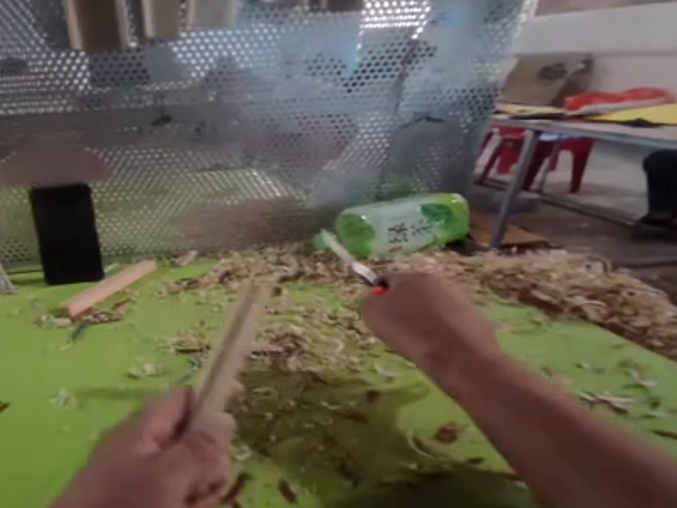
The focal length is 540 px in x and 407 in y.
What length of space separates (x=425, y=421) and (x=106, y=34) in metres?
0.580

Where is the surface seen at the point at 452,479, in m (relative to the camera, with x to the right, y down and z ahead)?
(0.072, 0.202, 0.418)

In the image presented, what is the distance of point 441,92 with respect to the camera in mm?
822

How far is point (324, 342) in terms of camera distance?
1.870 ft

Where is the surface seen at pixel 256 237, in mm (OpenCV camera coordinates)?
(-123, -35, 872)

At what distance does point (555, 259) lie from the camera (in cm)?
79.5

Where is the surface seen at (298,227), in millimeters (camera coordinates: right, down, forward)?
(-63, -57, 911)

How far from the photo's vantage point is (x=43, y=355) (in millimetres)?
475

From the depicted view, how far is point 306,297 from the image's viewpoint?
26.77 inches

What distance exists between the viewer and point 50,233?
0.631 meters

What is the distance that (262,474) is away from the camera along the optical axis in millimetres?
378

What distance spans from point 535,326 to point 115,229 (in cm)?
59.8

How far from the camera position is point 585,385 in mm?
558

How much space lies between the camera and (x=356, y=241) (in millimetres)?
801
